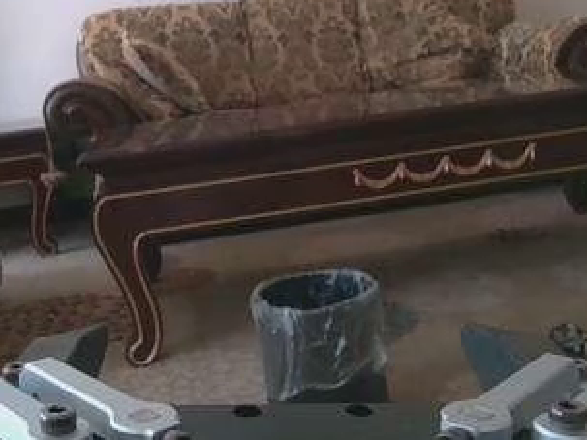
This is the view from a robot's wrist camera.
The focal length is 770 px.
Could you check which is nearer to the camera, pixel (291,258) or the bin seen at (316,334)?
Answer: The bin seen at (316,334)
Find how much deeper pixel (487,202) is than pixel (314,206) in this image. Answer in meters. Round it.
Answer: 1.1 meters
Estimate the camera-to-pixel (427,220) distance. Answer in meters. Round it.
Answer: 2.9 meters
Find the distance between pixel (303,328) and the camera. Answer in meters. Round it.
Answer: 1.2 meters
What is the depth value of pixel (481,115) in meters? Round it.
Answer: 1.8 meters
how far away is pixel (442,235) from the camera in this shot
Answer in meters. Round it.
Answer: 2.6 meters
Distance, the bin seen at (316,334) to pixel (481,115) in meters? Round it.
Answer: 0.8 meters
